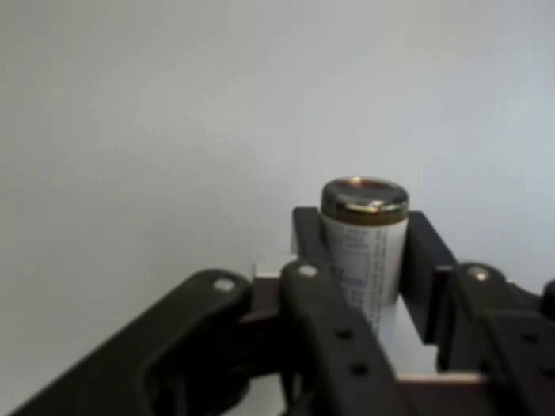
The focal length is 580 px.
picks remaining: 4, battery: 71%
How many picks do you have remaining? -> I have 4 picks remaining.
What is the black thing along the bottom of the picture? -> Your gripper
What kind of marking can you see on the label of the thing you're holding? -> It has small, blurry printed text on it.
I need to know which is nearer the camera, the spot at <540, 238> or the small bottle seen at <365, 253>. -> The small bottle seen at <365, 253>
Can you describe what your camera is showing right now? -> A black gripper is holding a small cylindrical container with a shiny metallic cap and a white label, against a plain pale grey background.
